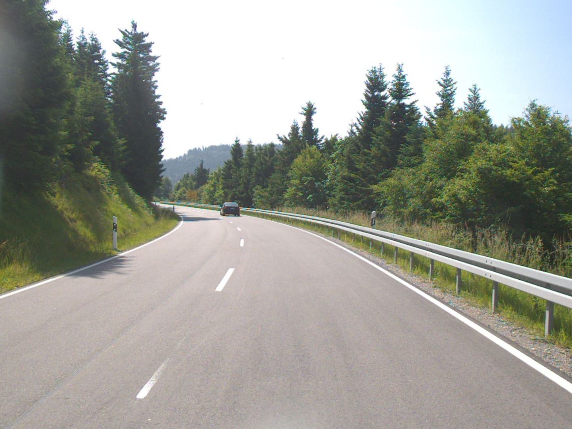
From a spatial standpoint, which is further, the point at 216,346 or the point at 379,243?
the point at 379,243

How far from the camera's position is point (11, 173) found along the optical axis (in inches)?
930

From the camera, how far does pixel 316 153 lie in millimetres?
72811

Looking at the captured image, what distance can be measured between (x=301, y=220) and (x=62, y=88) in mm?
23492

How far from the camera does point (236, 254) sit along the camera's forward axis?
1922cm

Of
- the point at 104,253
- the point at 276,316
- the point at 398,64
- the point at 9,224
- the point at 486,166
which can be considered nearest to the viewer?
the point at 276,316

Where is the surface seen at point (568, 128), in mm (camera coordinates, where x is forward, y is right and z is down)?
(30363, 13362, -3897)

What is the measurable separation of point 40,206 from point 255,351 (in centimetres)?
1901

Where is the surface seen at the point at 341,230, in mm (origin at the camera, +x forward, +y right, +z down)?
(29140, 2510, 680)

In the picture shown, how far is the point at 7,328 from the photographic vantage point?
8161 millimetres

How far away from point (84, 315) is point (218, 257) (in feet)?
30.3

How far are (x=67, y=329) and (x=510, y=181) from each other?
2336cm

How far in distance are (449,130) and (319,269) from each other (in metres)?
26.3

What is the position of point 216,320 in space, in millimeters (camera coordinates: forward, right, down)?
(8626, -911, 1326)

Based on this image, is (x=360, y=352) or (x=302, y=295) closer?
(x=360, y=352)

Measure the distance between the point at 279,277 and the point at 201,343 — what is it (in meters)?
6.46

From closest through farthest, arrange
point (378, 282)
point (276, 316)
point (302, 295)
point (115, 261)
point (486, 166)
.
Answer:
point (276, 316) → point (302, 295) → point (378, 282) → point (115, 261) → point (486, 166)

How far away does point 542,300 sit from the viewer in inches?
347

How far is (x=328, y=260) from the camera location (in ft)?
58.6

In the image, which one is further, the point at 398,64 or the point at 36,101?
the point at 398,64

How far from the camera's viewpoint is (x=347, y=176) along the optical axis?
180ft

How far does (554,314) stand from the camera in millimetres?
7734

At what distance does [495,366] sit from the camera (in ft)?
20.4
